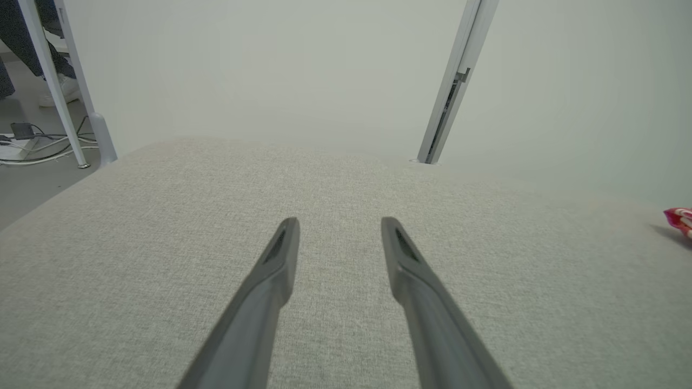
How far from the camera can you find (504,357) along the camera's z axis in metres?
0.181

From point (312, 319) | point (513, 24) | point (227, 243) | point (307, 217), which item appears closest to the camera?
point (312, 319)

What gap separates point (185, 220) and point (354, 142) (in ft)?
2.002

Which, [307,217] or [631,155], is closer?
[307,217]

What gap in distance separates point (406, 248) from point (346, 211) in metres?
0.199

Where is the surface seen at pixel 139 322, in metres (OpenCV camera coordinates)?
(-0.136, 0.077, 0.167)

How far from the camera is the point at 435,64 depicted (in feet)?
2.209

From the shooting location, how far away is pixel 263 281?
82mm

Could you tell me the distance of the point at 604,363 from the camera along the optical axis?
0.605ft

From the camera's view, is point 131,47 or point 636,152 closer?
point 131,47

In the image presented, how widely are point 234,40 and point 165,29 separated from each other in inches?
6.99

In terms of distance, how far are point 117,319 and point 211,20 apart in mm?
727

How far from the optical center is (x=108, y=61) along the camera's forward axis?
0.686 metres

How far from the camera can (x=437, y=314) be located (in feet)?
0.230

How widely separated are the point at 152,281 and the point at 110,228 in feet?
0.291

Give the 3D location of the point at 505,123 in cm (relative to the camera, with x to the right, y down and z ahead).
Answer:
(45.5, -23.5, 75.2)

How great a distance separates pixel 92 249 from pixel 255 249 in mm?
133

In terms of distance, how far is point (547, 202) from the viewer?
0.389 m

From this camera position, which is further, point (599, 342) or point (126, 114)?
point (126, 114)

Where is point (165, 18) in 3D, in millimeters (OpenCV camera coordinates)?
(-451, -464, 628)

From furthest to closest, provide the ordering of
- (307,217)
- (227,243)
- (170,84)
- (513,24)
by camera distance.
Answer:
(170,84), (513,24), (307,217), (227,243)

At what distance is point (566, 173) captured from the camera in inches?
32.69

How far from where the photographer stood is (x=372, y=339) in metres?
0.178
